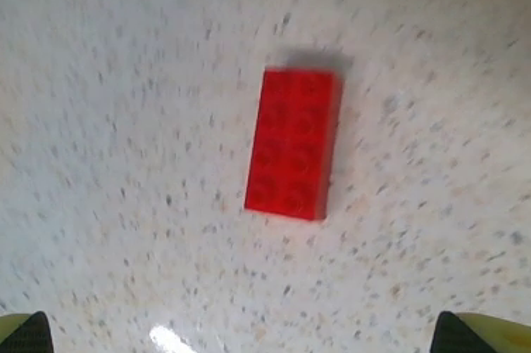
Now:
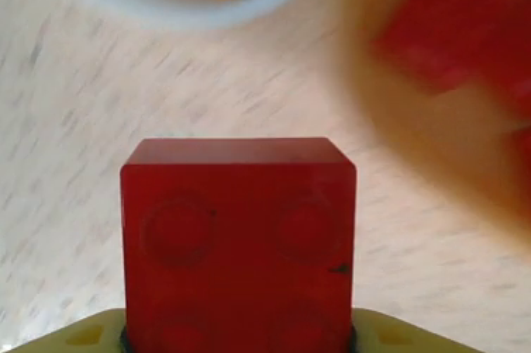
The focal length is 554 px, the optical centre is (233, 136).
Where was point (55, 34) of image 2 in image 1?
[306, 3]
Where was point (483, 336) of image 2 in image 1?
out of view
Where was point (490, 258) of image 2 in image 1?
out of view
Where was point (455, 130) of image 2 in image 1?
out of view
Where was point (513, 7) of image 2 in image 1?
out of view
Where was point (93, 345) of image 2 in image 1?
on the gripper
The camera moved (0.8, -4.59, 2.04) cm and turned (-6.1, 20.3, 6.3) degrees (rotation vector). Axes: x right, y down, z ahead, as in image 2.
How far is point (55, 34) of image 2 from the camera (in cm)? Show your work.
Match in image 1: (306, 3)
Lens distortion: small
With the camera's turn undone = (306, 3) rotated by (6.1, -20.3, -6.3) degrees = (87, -62)
Shift in y = -62 - 34 = -96 px
Pixels from centre = -62 - 136 = -198 px
Depth = (focal length * move down - pixels from centre * move ahead) / shift = (554 * (-4.59) - (-198) * 2.04) / (-96) = (-2542.86 - (-403.92)) / (-96) = -2138.94 / (-96) = 22.3 cm
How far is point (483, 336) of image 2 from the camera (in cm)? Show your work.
Match in image 1: out of view, so can't triangulate
Depth: about 21.4 cm
